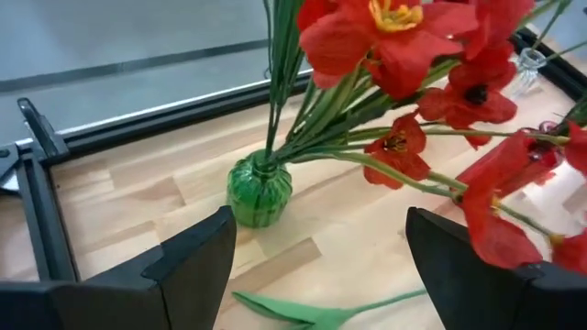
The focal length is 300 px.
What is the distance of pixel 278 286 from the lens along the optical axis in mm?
283

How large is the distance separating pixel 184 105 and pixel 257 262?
201 millimetres

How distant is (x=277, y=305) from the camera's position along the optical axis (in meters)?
0.27

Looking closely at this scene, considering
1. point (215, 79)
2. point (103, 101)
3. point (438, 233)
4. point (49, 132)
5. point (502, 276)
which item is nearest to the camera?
point (502, 276)

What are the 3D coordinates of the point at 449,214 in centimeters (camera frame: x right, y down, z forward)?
(19.4, 5.9, 37.2)

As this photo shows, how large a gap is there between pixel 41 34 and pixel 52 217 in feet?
5.91

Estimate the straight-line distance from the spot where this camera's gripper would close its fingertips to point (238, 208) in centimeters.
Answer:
18.4

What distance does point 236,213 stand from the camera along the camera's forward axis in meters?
0.29

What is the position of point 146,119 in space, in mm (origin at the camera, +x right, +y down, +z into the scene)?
(-167, -54, 330)

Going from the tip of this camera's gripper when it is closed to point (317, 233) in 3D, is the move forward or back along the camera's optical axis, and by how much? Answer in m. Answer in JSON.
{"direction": "forward", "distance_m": 0.211}

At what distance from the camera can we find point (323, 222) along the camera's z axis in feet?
1.08

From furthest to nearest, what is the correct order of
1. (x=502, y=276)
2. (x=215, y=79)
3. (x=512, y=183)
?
(x=215, y=79) > (x=512, y=183) > (x=502, y=276)

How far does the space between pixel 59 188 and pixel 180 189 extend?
111mm

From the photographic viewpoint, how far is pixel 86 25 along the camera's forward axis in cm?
159.7

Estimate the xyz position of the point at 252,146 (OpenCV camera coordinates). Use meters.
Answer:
(-0.053, -0.026, 0.363)

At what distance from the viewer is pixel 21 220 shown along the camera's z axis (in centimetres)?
25.5

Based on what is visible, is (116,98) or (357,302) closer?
(357,302)

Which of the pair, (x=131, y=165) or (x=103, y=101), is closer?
(x=131, y=165)

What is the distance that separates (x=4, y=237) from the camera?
24.5 cm

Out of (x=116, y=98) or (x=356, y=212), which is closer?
(x=356, y=212)

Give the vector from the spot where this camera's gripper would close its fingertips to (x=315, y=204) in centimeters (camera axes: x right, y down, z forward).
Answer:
(1.2, 2.3, 22.9)

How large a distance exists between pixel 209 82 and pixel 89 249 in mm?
1437

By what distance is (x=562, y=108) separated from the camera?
564 mm

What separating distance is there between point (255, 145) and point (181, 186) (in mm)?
100

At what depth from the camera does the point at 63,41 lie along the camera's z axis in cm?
150.2

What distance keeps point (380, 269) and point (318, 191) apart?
10.8 cm

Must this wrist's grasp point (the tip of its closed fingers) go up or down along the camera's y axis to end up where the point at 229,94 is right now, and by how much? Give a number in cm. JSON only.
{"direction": "up", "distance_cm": 11.2}
